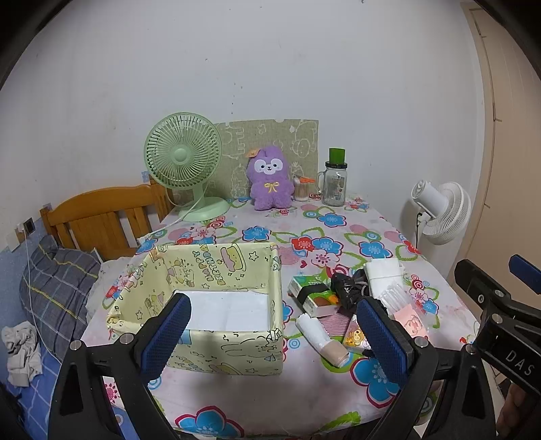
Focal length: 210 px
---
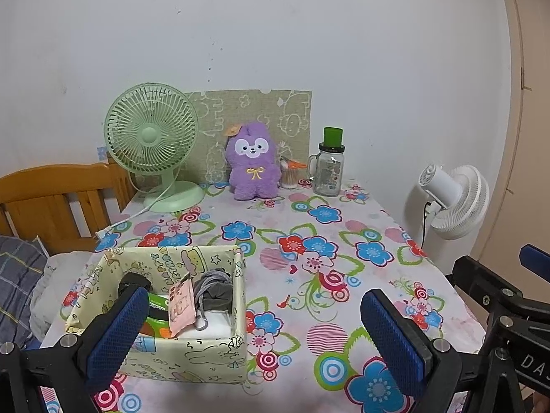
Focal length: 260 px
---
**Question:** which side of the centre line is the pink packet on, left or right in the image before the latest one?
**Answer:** right

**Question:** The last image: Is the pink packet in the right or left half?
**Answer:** left

